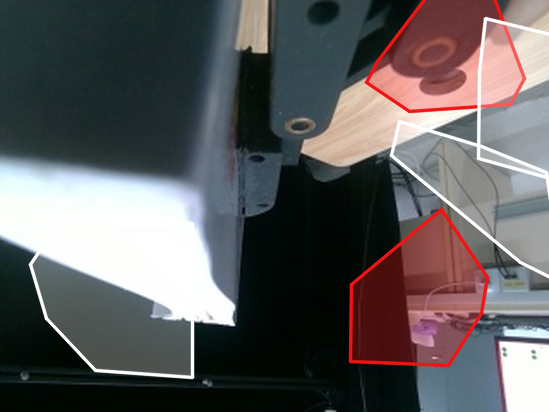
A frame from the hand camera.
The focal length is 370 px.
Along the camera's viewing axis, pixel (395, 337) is 4.5 ft out.
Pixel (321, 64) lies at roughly 0.2 ft from the camera.
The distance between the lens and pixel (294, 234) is 5.3 ft.
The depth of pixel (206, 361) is 3.8 ft.
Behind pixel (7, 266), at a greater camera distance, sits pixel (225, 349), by 1.2 ft.
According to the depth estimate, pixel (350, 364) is 4.6 ft from the camera.
